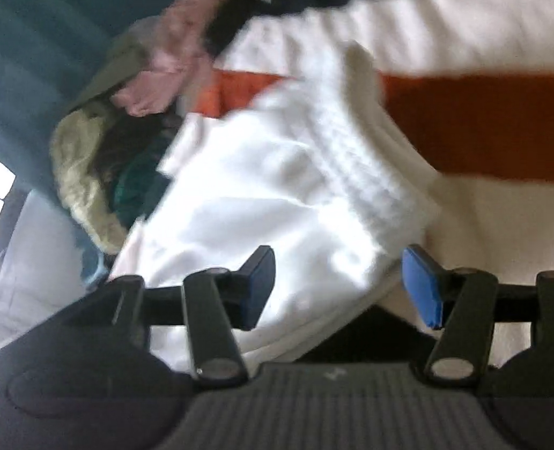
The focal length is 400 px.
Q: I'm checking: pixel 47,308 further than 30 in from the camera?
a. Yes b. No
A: a
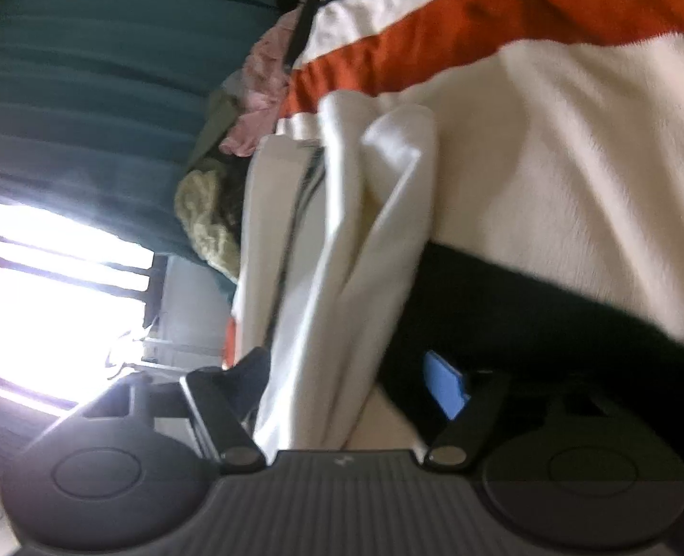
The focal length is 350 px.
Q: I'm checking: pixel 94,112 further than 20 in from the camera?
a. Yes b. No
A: a
